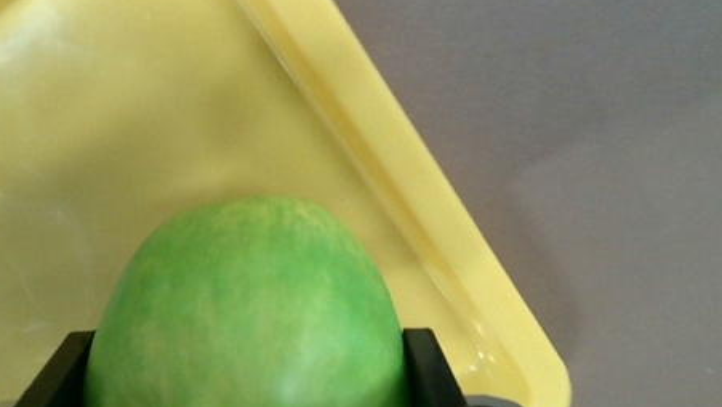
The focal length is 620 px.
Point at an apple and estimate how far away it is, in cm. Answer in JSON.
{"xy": [247, 369], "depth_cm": 12.1}
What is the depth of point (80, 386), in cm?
13.7
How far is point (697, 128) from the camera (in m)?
0.22
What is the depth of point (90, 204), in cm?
22.1
